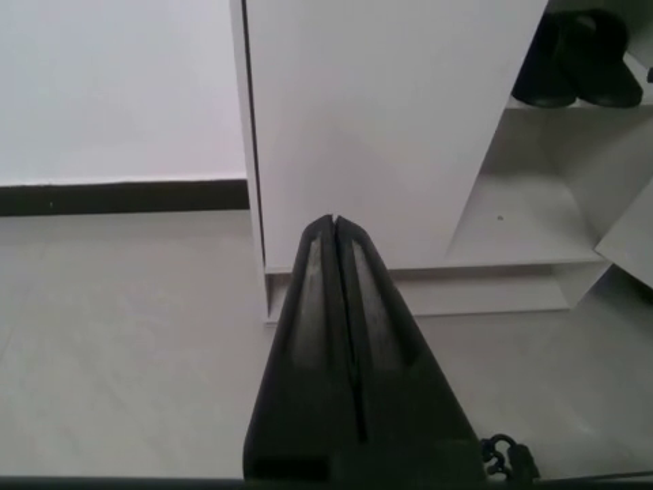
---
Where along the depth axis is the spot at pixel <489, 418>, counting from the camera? The camera is 59.3 centimetres from the spot at pixel <489, 418>.
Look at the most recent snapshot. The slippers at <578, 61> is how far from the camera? Approximately 49.8 centimetres.
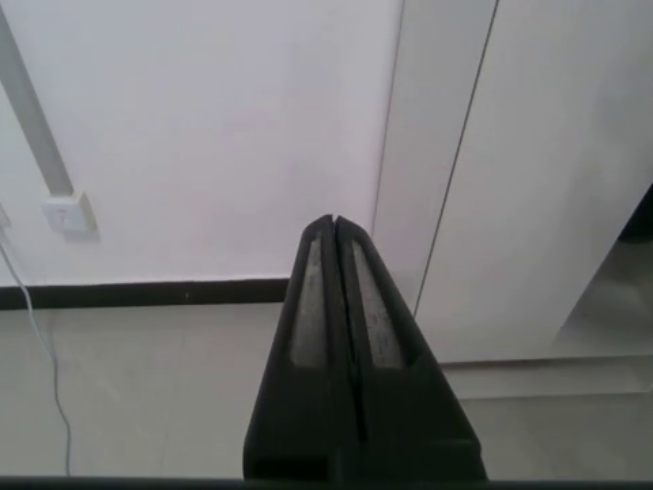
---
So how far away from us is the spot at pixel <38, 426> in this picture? 70.4 centimetres.
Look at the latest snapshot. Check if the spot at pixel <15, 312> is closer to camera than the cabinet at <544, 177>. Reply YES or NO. NO
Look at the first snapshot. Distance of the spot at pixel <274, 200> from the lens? Around 45.9 centimetres.
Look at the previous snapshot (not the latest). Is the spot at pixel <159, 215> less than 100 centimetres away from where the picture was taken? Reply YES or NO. YES
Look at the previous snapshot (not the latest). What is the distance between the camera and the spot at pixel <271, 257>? Somewhere near 52.7 centimetres.
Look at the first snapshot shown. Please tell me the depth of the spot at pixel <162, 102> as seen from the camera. 62.8 centimetres from the camera.
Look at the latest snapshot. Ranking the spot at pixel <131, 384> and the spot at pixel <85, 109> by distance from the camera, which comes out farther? That would be the spot at pixel <131, 384>.
